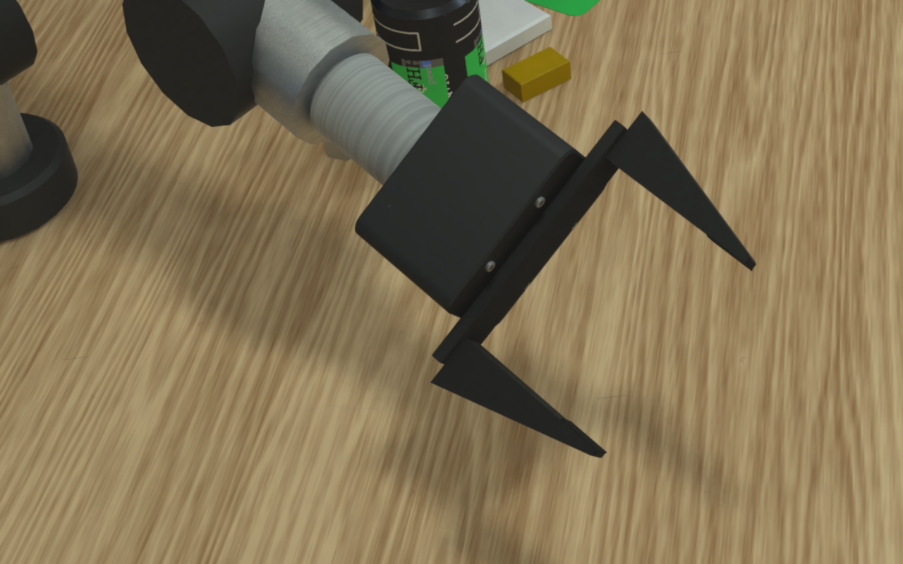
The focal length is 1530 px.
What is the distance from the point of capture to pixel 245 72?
0.697m

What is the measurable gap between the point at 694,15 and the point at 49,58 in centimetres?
48.1

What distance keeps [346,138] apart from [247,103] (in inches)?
2.31

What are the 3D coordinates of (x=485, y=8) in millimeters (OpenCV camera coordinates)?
(24, -197, 1101)

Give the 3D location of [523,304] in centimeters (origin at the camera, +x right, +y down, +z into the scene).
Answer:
(4.3, 1.3, 89.9)

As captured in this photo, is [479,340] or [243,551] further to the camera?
[243,551]

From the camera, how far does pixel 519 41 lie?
1081mm

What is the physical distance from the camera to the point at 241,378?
0.882 meters

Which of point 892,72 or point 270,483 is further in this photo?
point 892,72

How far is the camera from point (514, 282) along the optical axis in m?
0.656

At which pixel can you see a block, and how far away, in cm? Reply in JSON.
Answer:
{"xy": [536, 74], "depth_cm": 103.5}

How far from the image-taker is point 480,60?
0.960 meters

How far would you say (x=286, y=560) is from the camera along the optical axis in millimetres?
784

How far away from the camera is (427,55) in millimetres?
934

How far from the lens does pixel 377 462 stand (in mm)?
824

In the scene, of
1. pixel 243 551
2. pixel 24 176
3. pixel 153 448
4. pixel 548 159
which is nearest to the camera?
pixel 548 159

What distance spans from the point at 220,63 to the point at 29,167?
13.60 inches

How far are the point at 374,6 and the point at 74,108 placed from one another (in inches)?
11.15
